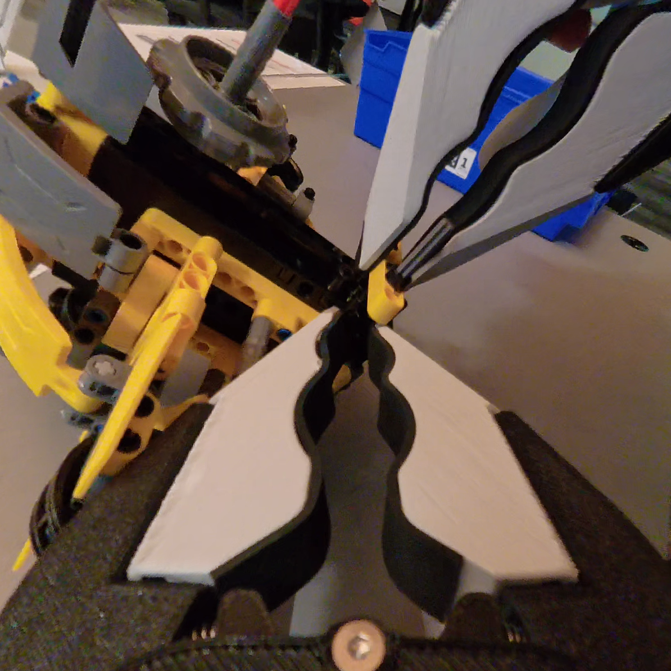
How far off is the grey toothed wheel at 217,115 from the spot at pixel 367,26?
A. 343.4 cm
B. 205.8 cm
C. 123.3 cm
A
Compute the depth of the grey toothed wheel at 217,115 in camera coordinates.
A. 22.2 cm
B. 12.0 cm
B
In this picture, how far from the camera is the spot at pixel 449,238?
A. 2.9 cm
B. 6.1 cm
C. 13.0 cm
C
